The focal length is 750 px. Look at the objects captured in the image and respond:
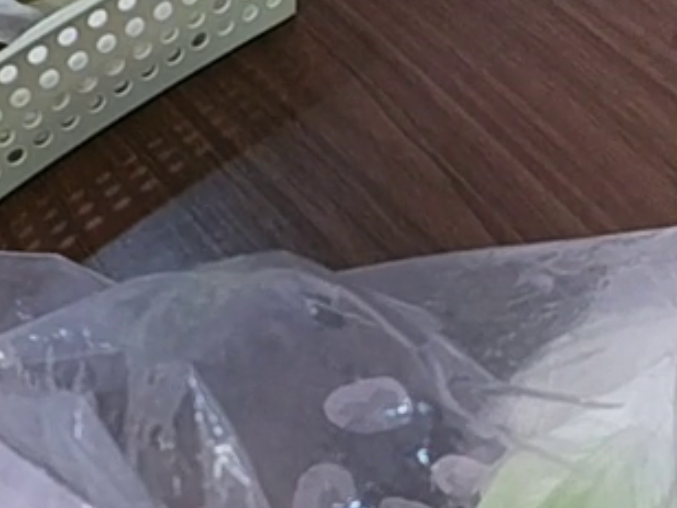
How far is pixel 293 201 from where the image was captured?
332 mm

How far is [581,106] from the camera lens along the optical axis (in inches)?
13.99

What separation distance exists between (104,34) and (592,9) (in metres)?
0.261

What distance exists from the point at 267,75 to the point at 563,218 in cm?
16.1

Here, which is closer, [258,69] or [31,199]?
[31,199]

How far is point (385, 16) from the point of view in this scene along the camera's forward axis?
1.272 feet

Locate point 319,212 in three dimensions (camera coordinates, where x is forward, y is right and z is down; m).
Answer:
(0.329, -0.008, -0.018)

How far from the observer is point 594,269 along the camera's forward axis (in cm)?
30.0

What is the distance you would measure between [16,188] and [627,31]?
33.1 centimetres

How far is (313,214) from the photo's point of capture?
0.328 meters

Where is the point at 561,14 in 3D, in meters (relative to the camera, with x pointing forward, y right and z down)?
(0.388, 0.122, -0.135)

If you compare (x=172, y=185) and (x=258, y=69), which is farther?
(x=258, y=69)

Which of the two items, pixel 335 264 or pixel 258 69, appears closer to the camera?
pixel 335 264

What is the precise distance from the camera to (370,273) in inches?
12.12

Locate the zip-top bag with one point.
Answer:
(216,454)

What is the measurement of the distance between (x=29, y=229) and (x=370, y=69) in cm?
18.3

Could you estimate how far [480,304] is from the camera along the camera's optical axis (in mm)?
288

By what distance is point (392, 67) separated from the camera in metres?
0.369
